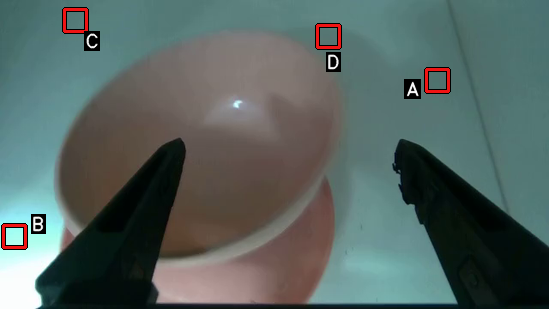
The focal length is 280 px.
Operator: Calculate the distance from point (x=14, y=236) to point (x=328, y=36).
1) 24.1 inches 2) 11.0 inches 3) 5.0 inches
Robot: 2
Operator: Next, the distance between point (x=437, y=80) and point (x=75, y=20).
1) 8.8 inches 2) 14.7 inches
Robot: 2
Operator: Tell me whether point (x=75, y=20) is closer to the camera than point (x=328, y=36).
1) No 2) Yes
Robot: 1
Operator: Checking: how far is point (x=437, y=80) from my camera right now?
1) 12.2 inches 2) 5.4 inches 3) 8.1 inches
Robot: 3
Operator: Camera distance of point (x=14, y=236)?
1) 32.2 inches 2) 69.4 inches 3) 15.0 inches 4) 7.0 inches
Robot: 4
